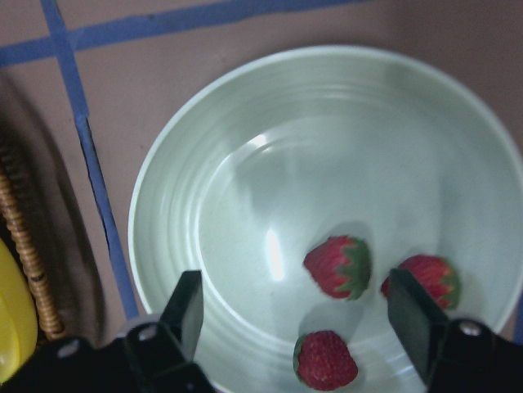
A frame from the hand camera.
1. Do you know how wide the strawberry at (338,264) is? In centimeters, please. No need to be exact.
approx. 3 centimeters
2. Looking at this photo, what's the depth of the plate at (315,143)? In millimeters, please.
approx. 188 millimeters
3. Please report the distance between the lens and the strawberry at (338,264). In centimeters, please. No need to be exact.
approx. 18 centimeters
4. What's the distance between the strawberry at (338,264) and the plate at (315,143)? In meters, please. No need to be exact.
approx. 0.06 meters
